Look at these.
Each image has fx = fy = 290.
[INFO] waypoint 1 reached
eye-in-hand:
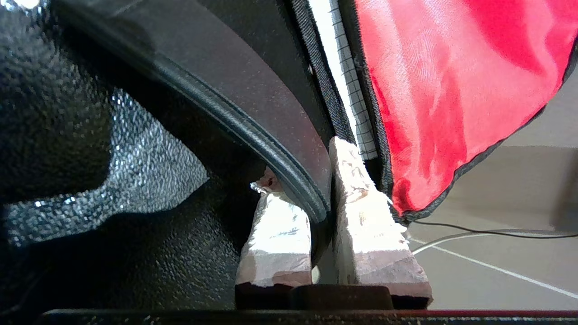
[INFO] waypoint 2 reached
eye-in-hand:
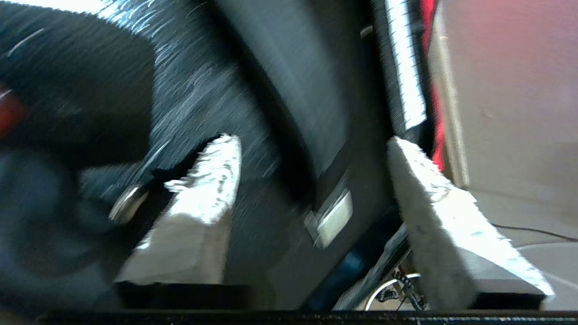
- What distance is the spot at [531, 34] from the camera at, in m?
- The camera is 0.288 m from the spot at [531, 34].
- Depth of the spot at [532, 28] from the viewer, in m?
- Depth: 0.284 m.
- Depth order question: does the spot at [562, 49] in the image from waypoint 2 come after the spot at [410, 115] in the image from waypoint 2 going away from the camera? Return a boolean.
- True
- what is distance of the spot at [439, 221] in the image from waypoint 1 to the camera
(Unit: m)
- Estimated at 0.521 m.
